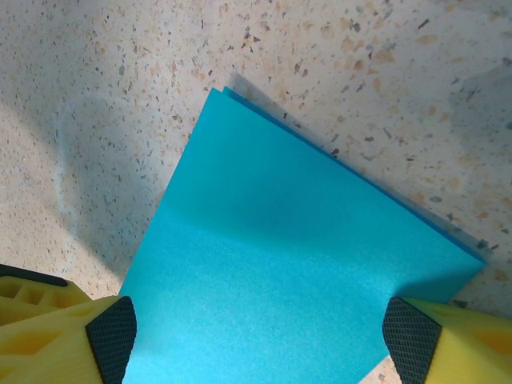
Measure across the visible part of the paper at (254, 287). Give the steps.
Actual size ≈ 9.8 cm
Edges: (152, 220), (375, 367)
Size in pixels = √((375 - 152)² + (367 - 220)²) = 267 px
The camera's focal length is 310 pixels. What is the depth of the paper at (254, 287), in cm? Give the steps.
Depth = focal length · actual size / size in pixels = 310 · 9.8 / 267 = 11.4 cm
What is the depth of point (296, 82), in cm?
9.7
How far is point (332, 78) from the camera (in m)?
0.090
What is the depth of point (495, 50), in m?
0.068
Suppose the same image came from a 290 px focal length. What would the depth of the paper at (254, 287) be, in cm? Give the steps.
Depth = focal length · actual size / size in pixels = 290 · 9.8 / 267 = 10.6 cm
